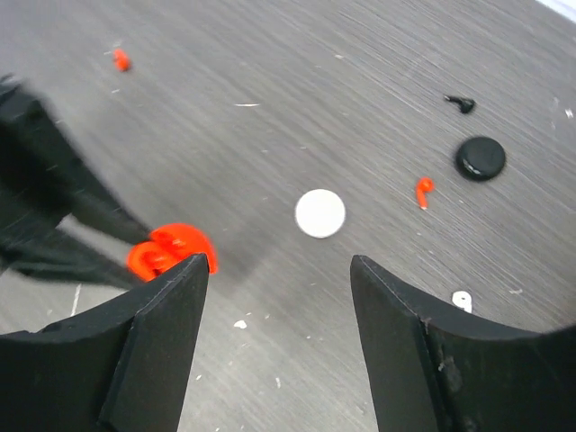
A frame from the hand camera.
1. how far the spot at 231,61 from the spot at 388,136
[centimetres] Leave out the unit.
20.3
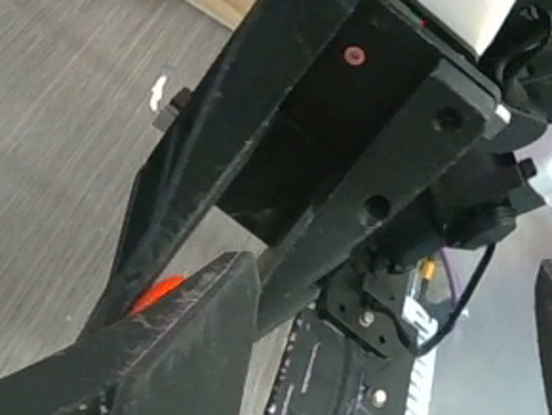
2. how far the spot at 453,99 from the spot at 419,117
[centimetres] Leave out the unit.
1.0
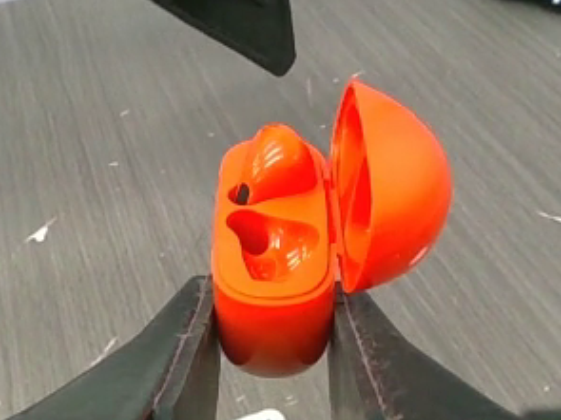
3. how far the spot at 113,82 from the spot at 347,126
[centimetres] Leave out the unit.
43.6
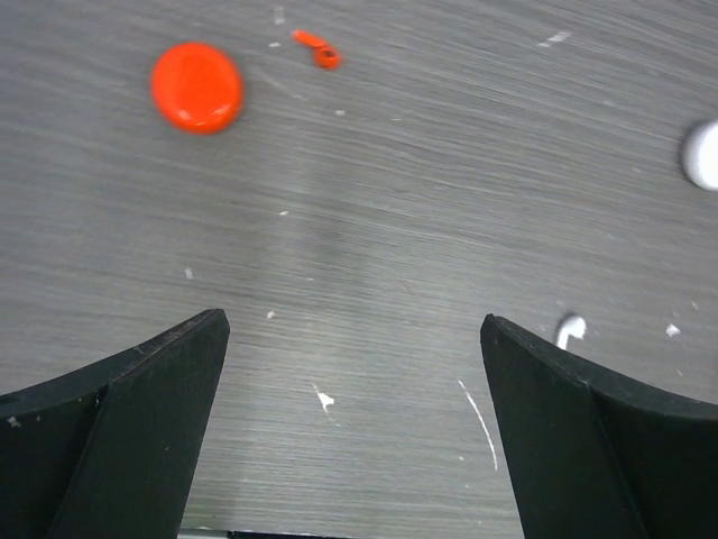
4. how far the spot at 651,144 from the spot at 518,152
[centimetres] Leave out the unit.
11.0
